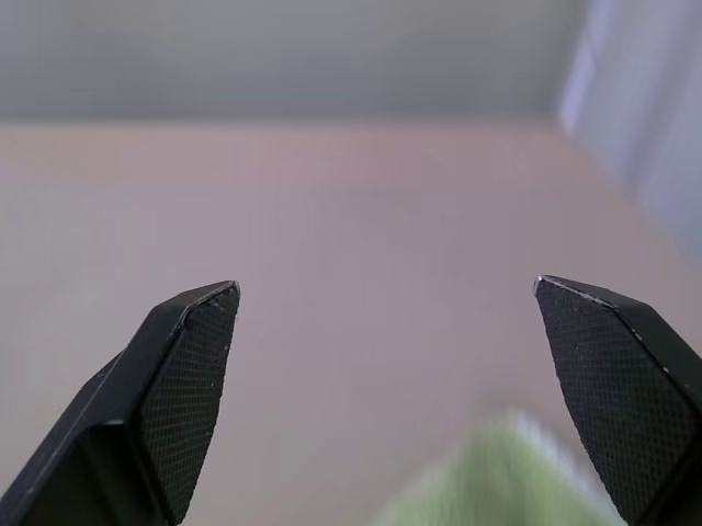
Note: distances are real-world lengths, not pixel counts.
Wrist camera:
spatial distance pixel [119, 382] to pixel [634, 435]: 0.079 m
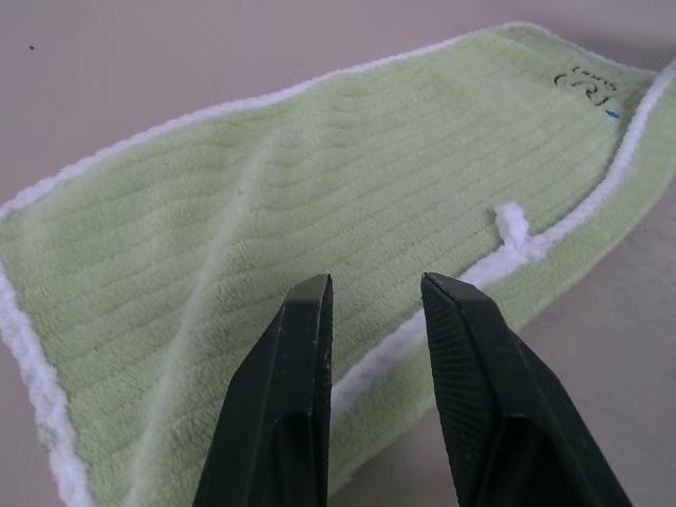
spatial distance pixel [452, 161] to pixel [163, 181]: 0.124 m
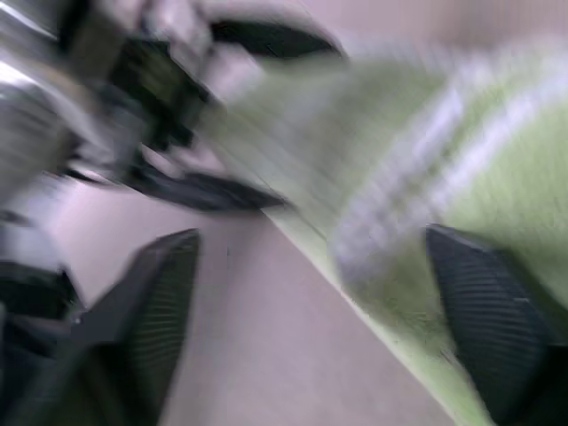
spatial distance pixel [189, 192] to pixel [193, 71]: 0.067 m
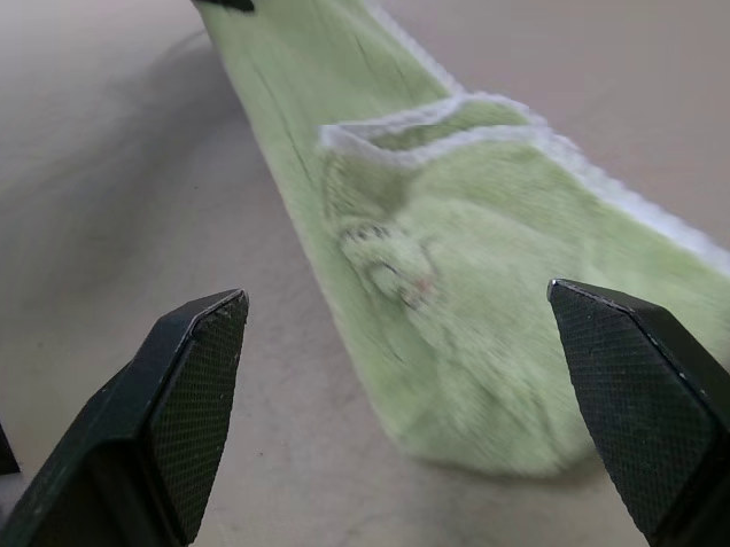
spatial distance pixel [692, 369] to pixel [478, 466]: 0.084 m
